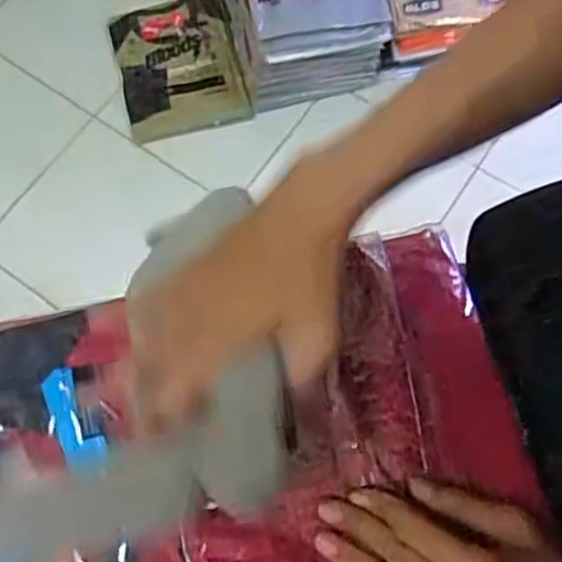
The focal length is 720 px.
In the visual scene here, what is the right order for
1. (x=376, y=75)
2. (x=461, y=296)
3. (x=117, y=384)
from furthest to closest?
(x=376, y=75)
(x=461, y=296)
(x=117, y=384)

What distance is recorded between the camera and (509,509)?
0.434m

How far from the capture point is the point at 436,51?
5.054 ft

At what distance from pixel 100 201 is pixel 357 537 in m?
1.337

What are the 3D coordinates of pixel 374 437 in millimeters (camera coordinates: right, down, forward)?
(56, 94, 443)

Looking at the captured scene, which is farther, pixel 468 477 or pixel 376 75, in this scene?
pixel 376 75

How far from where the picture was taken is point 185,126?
1606 mm

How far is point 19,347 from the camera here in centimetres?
50.2

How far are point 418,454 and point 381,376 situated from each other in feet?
0.167

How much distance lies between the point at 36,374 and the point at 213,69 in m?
1.258

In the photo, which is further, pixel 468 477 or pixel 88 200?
pixel 88 200

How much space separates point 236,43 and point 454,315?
4.185 feet

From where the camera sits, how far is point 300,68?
4.839 ft

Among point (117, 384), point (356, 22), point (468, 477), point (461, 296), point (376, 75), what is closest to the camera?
point (117, 384)

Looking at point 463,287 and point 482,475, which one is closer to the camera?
point 482,475

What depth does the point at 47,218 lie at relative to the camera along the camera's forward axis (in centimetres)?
160.4

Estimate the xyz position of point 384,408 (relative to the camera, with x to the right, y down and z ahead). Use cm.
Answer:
(6.4, 7.8, 45.2)

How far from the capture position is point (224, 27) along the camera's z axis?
64.45 inches

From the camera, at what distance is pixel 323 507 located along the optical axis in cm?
42.6

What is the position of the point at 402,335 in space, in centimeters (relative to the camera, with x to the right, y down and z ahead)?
(7.9, 3.5, 47.4)

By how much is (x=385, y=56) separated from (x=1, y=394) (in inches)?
49.05

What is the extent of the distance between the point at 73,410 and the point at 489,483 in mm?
269

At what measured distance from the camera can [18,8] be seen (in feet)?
5.854
